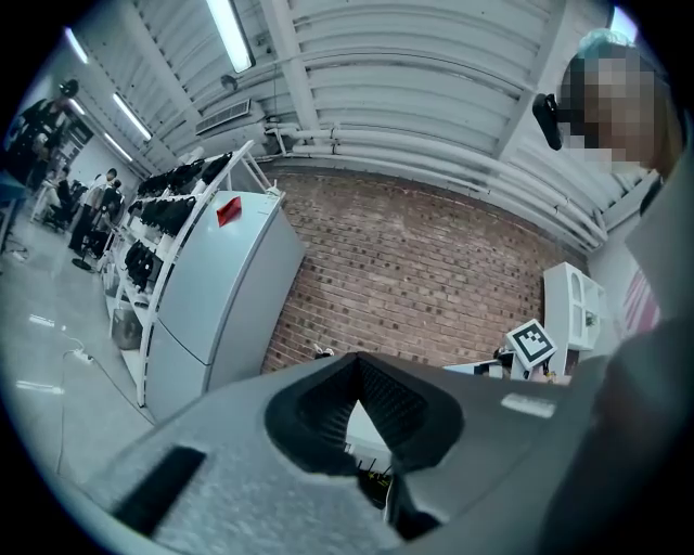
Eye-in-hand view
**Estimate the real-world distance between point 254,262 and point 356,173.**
140.9 cm

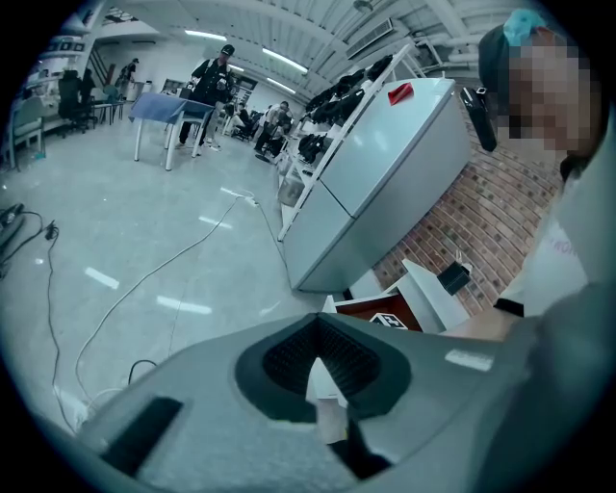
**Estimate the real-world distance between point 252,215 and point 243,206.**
16.0 cm

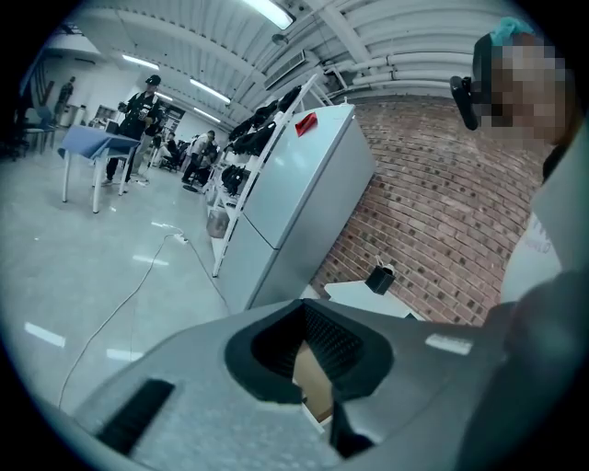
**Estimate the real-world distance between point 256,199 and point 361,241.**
81.0 cm

